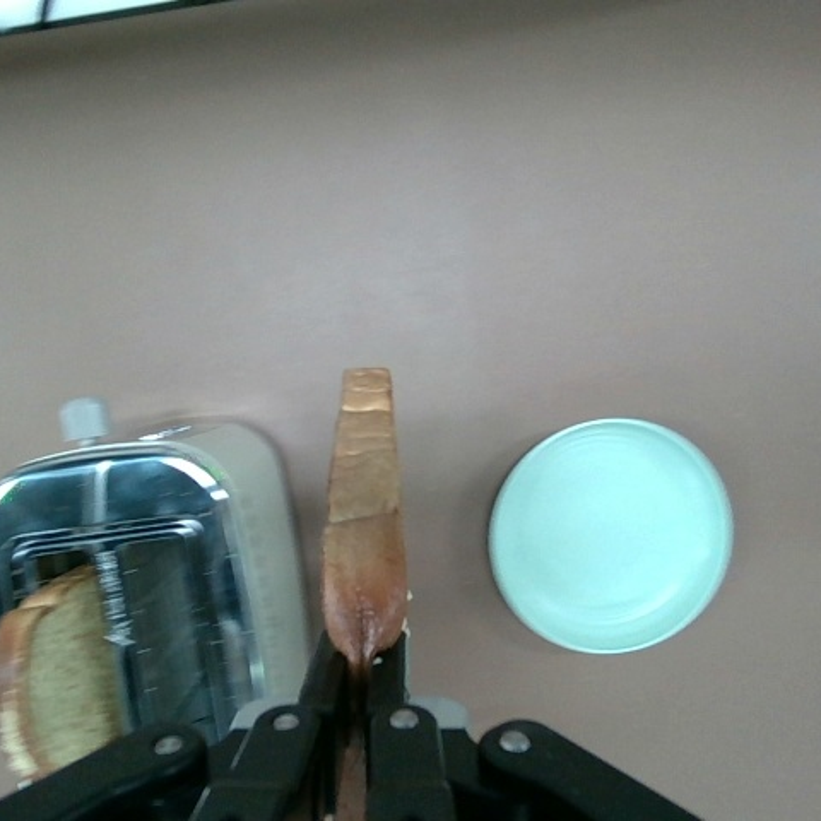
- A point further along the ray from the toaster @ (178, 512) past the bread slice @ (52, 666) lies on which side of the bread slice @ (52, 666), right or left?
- left
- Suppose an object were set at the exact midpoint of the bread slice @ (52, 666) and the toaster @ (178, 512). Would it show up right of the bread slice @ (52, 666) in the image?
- yes
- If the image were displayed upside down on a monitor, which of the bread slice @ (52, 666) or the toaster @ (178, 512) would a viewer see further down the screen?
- the toaster
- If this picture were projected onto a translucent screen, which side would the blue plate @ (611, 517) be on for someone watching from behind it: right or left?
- left
